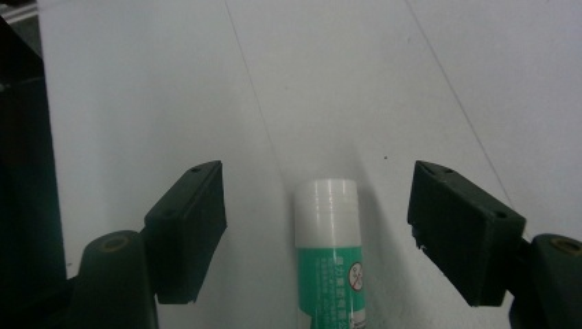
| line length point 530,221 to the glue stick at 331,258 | 92 millimetres |
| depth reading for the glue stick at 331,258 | 104 millimetres |
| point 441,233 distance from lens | 81 millimetres |
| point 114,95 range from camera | 154 millimetres |
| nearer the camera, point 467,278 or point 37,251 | Point 467,278 |
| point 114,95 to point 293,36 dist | 98 millimetres |
